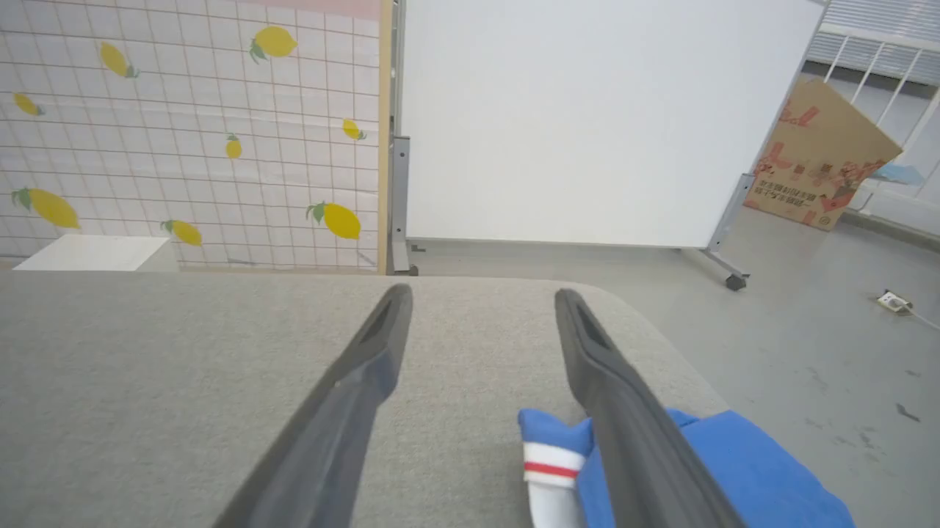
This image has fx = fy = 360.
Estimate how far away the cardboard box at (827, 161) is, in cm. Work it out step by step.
Real size ≈ 59.5 cm
Endpoints: (799, 222), (854, 105)
Size in the image = √((854 − 799)² + (222 − 105)²) = 129 px
Depth = focal length × real size / size in the image = 360 × 59.5 / 129 = 166.0 cm
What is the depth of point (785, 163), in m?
1.827
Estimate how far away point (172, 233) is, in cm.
74.4
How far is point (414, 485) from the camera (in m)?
0.204
